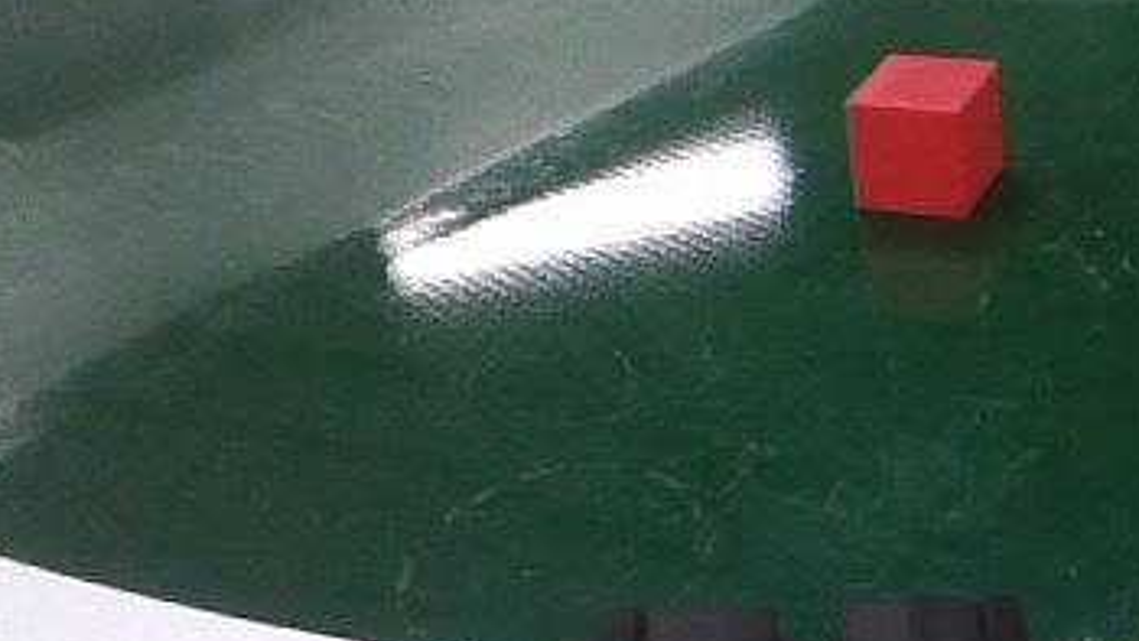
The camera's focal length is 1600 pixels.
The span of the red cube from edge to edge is five centimetres.
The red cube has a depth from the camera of forty-five centimetres.
